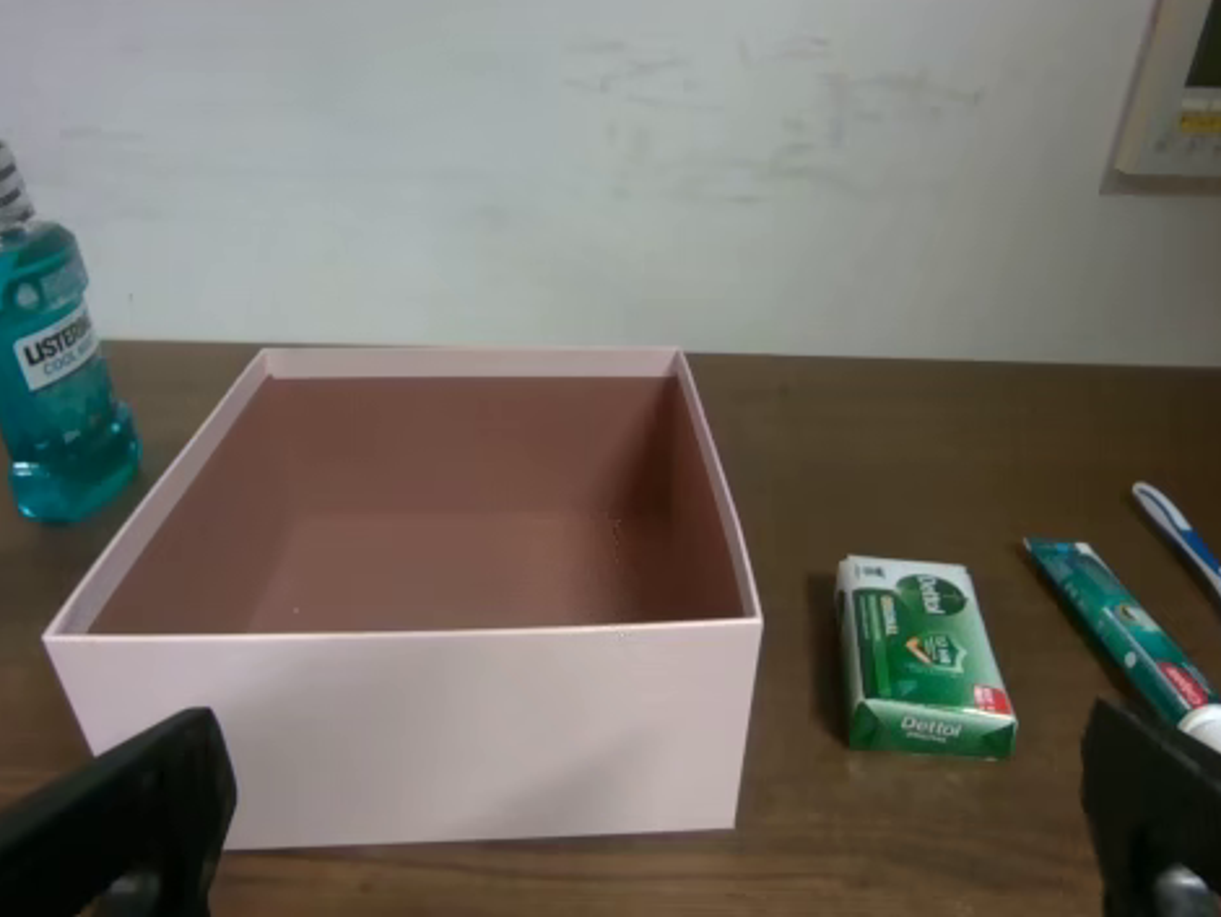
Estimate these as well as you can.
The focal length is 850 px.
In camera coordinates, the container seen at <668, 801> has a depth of 26.6 cm.
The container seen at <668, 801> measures 19.6 cm across.
